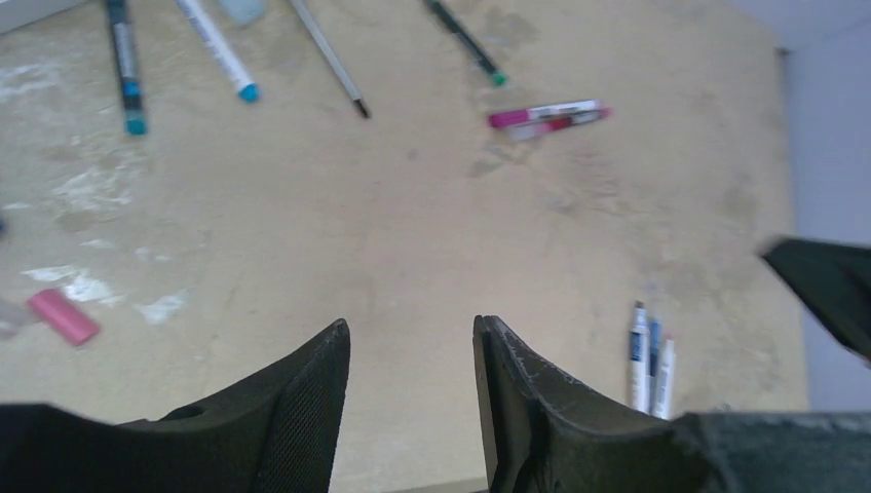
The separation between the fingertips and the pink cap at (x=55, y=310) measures 19.6 centimeters.
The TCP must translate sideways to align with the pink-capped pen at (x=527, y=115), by 8.3 centimeters to the right.
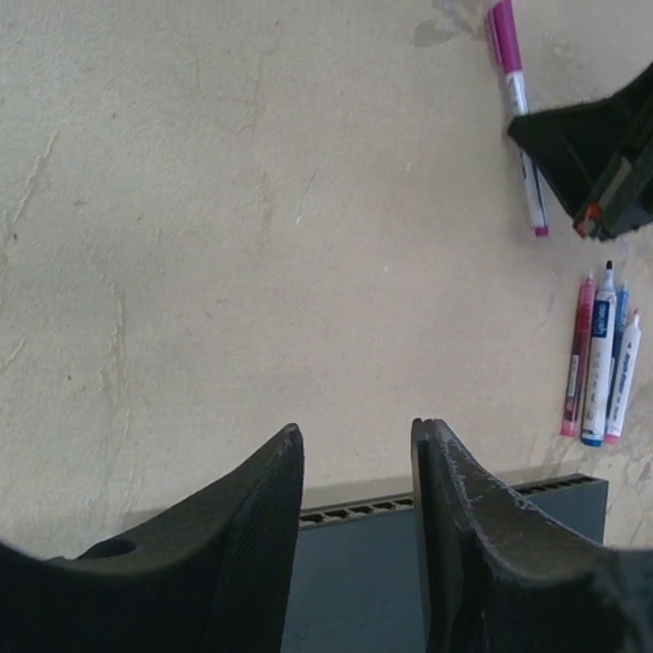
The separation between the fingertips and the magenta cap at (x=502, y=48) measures 29.0 centimeters.
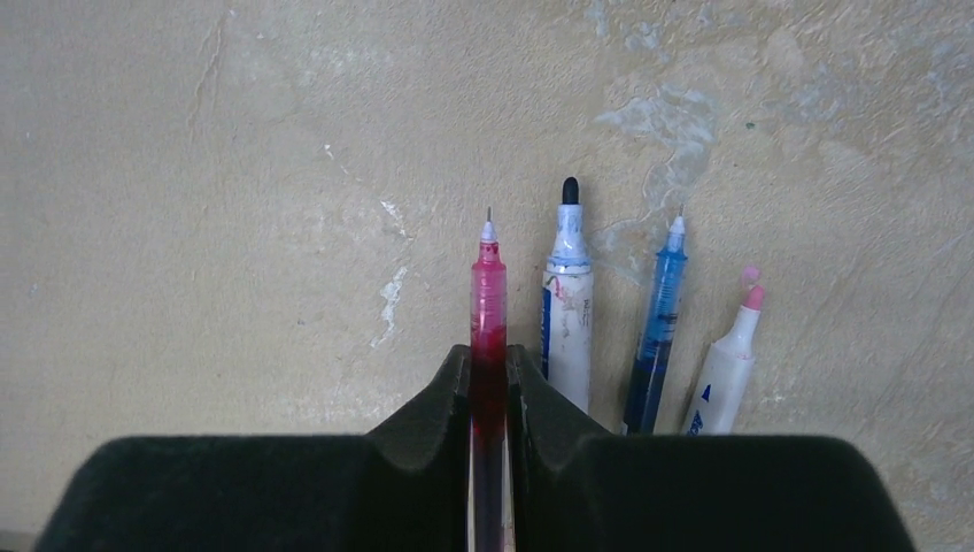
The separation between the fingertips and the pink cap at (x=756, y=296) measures 7.8 centimeters.
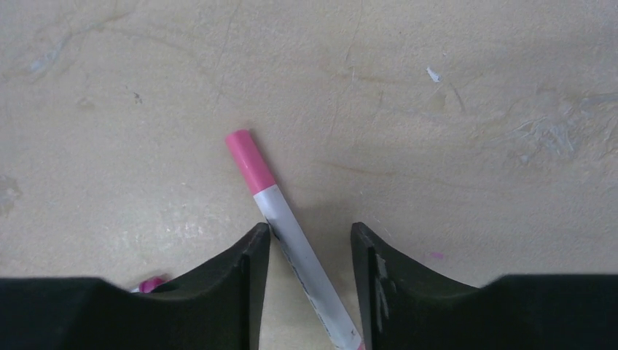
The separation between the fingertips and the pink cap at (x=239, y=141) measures 5.4 centimeters.
